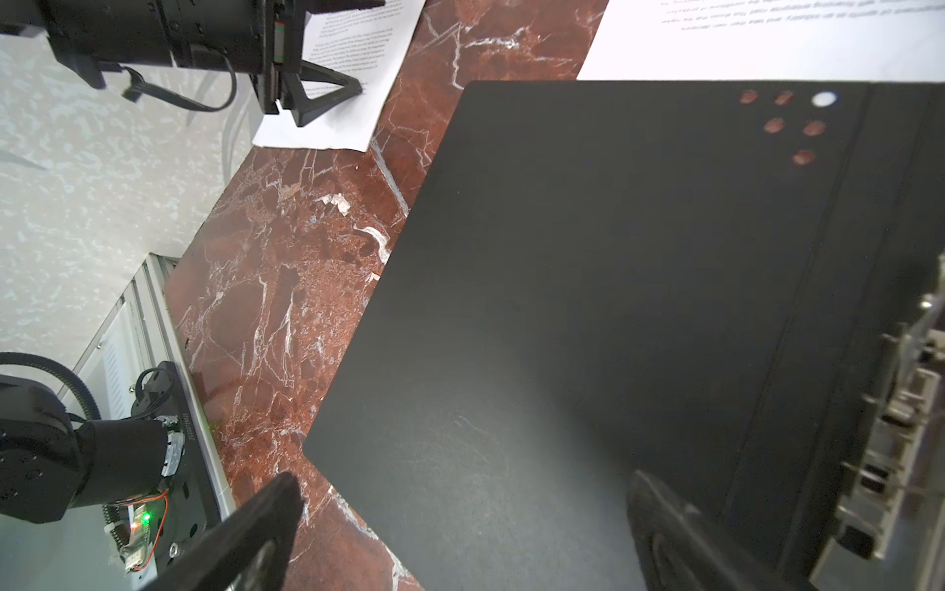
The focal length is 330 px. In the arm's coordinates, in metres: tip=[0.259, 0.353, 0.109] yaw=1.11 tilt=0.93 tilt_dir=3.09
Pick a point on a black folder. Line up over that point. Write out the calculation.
Black folder: pixel (664, 255)
Where the gripper would land: (544, 461)
Offset right in the picture ~ 0.073 m
Offset up in the picture ~ 0.094 m
Picture right, in the arm's axes = (cos(yaw), sin(yaw)) = (cos(1.11), sin(1.11)) = (0.445, 0.896)
Picture up, in the arm's axes = (-sin(yaw), cos(yaw)) = (-0.896, 0.445)
Move = offset right * picture right + offset up * picture up = 0.073 * (0.445, 0.896) + 0.094 * (-0.896, 0.445) = (-0.052, 0.107) m
Target = tip + move = (0.259, 0.353) + (-0.052, 0.107) = (0.207, 0.460) m
Distance to move = sqrt((-0.052)**2 + 0.107**2) = 0.119 m
Lined up before the move (within 0.02 m)? 0.119 >= 0.02, so no
